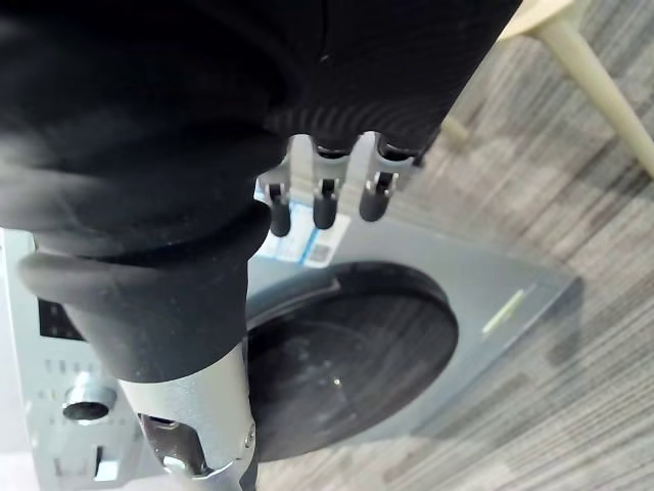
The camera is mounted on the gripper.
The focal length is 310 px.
- Check whether the spot at pixel (97, 321) lies at a greater depth than the spot at pixel (67, 406).
- Nope
- How distant is the dark ribbed cover at (153, 113) from the spot at pixel (504, 26)? Measure in centimetres.
- Roughly 7.0 centimetres
- Let me know the depth of the dark ribbed cover at (153, 113). Measure in centimetres.
- Roughly 4.3 centimetres
- which is nearer, the spot at pixel (115, 342) or the spot at pixel (441, 403)
- The spot at pixel (115, 342)
- How far away from the viewer does the spot at pixel (504, 26) sit? Measure in centimetres.
- Roughly 6.3 centimetres
- From this vantage point, how far off is the spot at pixel (614, 182)? Measure in centimetres.
- Roughly 53.4 centimetres
